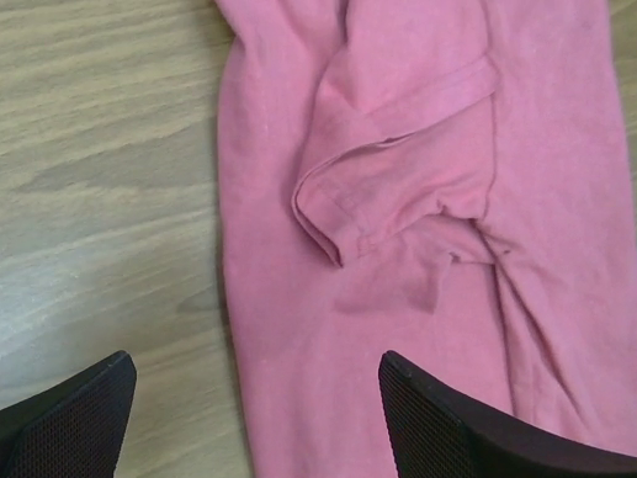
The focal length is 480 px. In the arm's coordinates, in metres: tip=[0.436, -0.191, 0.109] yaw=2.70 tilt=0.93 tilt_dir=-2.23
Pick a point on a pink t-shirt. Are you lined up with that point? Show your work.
Pink t-shirt: at (425, 175)
Spot straight below the gripper: (211, 344)
Offset right in the image ≈ 0.109 m
Offset up in the image ≈ 0.087 m
Image right, in the arm's axes = (cos(yaw), sin(yaw)) = (cos(2.70), sin(2.70)) = (-0.904, 0.427)
Image up, in the arm's axes = (-sin(yaw), cos(yaw)) = (-0.427, -0.904)
Move = offset right · image right + offset up · image up = 0.109 · (-0.904, 0.427) + 0.087 · (-0.427, -0.904) = (-0.136, -0.032) m
New position = tip + move = (0.436, -0.191) + (-0.136, -0.032) = (0.300, -0.223) m
Length of the move = √((-0.136)² + (-0.032)²) = 0.140 m
Lined up (within 0.02 m)? 0.140 ≥ 0.02, so no
